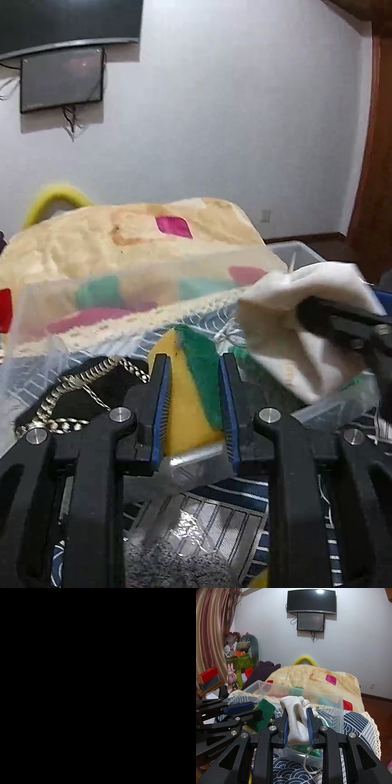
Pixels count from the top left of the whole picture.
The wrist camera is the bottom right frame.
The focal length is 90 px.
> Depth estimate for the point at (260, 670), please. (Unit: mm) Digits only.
752
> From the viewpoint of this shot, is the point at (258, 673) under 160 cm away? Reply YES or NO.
YES.
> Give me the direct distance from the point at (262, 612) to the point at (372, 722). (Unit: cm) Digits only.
192.0
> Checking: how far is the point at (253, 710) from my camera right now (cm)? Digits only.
13.4
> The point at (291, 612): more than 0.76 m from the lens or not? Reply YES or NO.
YES.
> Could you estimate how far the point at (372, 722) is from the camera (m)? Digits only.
0.193
